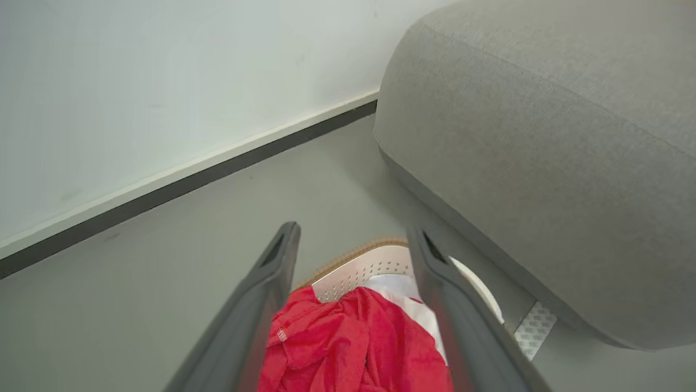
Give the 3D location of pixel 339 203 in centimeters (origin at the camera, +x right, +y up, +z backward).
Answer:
(-2.2, 0.6, -59.1)

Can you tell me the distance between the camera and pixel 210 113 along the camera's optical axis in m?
0.513

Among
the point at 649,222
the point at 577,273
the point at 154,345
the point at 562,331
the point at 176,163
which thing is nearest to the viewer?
the point at 649,222

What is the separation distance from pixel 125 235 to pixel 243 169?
27.2 cm

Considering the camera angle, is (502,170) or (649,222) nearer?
(649,222)

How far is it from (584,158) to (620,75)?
101 millimetres

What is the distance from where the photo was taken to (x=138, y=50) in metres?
0.383

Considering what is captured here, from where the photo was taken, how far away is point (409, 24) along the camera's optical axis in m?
0.678

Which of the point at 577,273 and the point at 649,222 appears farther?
the point at 577,273

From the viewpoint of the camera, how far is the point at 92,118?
0.398 meters

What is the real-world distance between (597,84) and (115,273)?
0.767 m

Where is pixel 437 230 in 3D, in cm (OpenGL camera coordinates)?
(18.3, -4.9, -55.4)

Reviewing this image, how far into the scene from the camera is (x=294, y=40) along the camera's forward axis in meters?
0.526

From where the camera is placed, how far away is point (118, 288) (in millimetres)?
452

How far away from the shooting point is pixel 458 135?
1.254ft

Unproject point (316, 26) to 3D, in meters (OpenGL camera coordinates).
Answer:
(-0.068, 0.366, -0.535)

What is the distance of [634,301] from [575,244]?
0.089m

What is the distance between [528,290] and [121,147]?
74.5cm

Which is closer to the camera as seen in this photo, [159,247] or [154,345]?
[154,345]

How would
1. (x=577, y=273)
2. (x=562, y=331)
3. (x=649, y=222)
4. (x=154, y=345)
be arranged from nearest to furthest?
1. (x=649, y=222)
2. (x=577, y=273)
3. (x=154, y=345)
4. (x=562, y=331)

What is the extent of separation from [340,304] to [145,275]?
0.384m

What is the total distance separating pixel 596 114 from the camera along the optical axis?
0.894ft

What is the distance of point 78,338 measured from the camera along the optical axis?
0.398 meters
